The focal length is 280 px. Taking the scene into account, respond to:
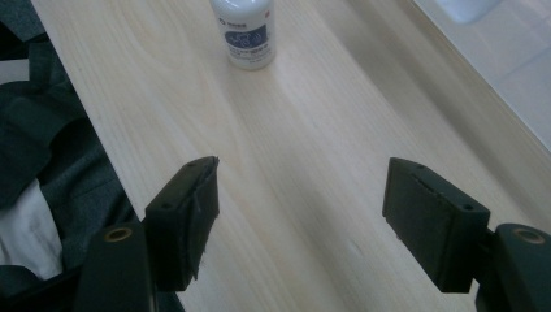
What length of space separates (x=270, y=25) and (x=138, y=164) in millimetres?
107

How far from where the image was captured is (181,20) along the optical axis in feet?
0.600

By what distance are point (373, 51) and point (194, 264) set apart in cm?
15.9

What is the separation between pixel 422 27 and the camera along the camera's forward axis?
0.579 feet

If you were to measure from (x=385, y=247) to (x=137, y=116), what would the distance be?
160 mm

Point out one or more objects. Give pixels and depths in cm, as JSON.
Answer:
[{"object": "dark blue label", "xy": [244, 38], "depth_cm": 14.3}]

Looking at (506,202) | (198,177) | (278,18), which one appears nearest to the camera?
(198,177)

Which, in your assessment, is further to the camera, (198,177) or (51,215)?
(51,215)

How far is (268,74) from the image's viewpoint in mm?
172

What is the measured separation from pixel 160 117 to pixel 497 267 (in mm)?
166

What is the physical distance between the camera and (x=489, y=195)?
0.504 feet

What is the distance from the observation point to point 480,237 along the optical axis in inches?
2.66

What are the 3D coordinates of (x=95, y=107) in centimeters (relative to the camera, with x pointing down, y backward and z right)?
(-3.0, -17.2, -11.0)

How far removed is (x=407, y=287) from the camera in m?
0.145

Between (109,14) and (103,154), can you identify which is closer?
(109,14)

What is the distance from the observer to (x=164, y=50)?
179 mm

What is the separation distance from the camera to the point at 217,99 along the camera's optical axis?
17.0cm

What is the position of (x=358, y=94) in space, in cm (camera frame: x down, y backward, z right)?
(-3.7, -16.8, 4.9)
